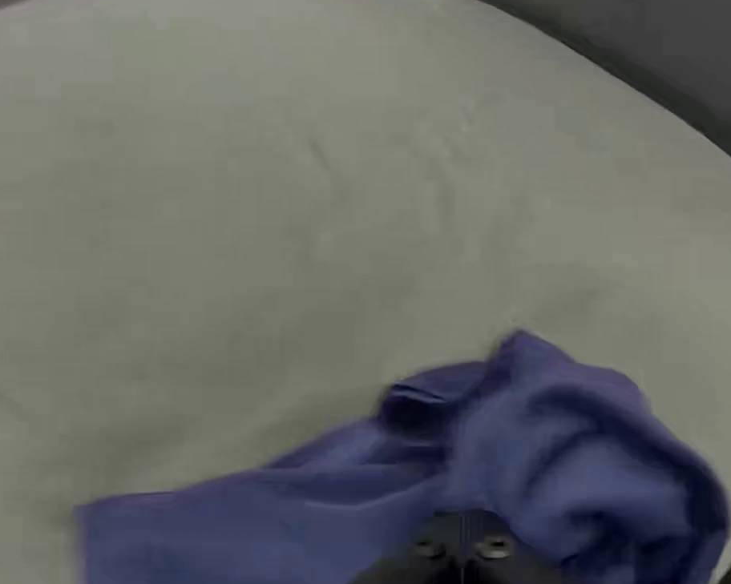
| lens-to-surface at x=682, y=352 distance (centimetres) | 27.0 |
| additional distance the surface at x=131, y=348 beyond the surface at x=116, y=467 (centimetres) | 4.3 |
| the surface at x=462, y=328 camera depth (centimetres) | 26.1 |
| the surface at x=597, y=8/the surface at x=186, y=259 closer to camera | surface at x=186, y=259 |
